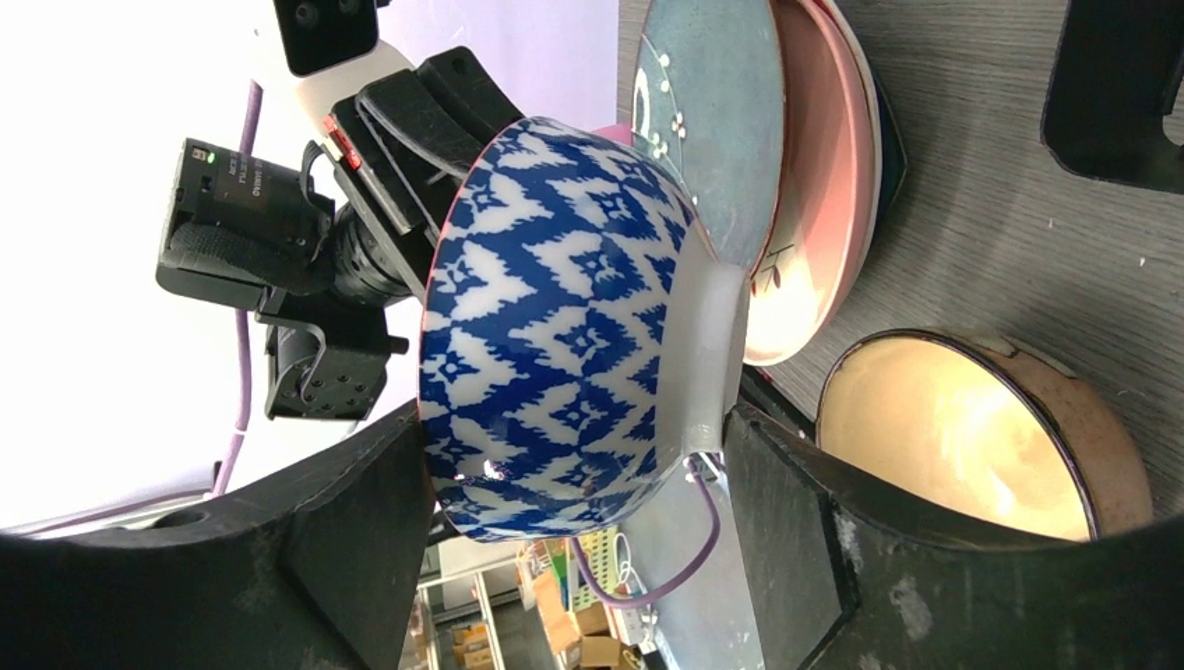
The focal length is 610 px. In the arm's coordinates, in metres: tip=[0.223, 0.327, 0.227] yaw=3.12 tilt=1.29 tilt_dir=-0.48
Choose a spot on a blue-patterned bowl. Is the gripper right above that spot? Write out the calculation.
Blue-patterned bowl: pixel (573, 254)
Spot straight below the gripper: (1163, 308)
Offset right in the picture ≈ 0.012 m, after correcting for the viewing angle (in raw pixels, the point is left of the landing spot)
Offset up in the picture ≈ 0.043 m
Picture right, in the arm's axes = (cos(yaw), sin(yaw)) = (cos(3.12), sin(3.12)) = (-1.000, 0.022)
Picture up, in the arm's axes = (-sin(yaw), cos(yaw)) = (-0.022, -1.000)
Move = offset right × picture right + offset up × picture up = 0.012 × (-1.000, 0.022) + 0.043 × (-0.022, -1.000) = (-0.013, -0.043) m
New position = tip + move = (0.223, 0.327) + (-0.013, -0.043) = (0.210, 0.284) m
Distance to move = √((-0.013)² + (-0.043)²) = 0.045 m
Lined up (within 0.02 m)? 0.045 ≥ 0.02, so no
